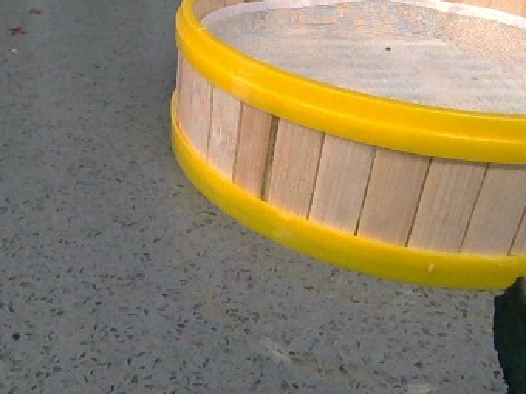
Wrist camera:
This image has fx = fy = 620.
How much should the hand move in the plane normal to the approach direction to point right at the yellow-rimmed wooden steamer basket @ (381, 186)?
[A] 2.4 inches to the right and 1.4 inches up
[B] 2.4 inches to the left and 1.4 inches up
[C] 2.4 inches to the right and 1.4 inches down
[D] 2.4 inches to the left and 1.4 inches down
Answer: [C]
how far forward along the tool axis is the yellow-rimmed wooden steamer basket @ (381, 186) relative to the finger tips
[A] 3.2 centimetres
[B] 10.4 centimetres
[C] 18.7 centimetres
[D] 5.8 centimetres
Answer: [B]
